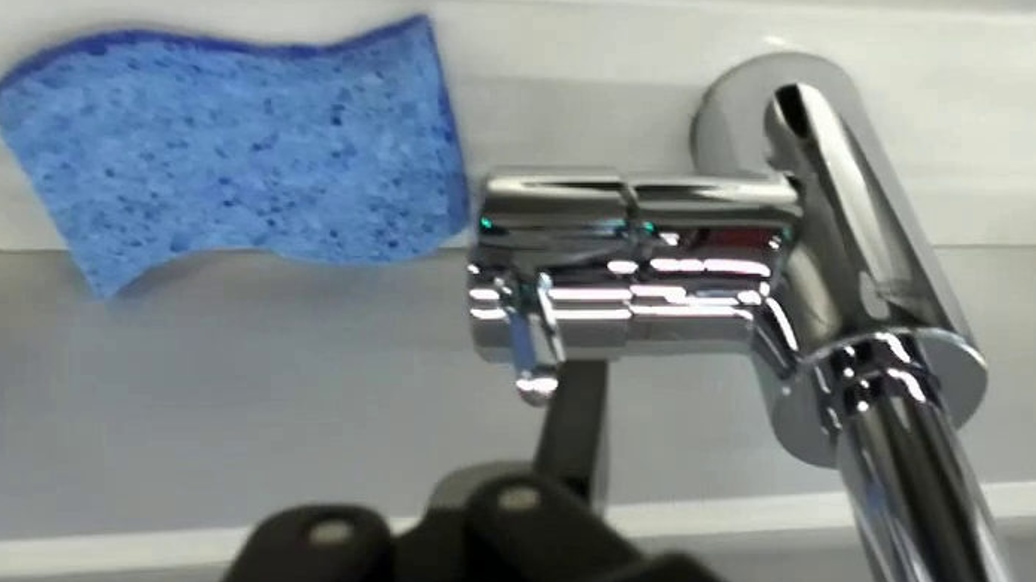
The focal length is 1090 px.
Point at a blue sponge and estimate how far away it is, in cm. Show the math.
Location: (206, 145)
Edge pixels: (27, 174), (453, 121)
Size in pixels = sqrt((453 - 27)^2 + (174 - 121)^2) = 429 px
Physical size: about 10.6 cm
Depth = focal length * physical size / size in pixels = 1090 * 10.6 / 429 = 26.9 cm
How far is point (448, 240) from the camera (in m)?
0.337
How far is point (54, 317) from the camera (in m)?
0.306
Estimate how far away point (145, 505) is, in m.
0.272
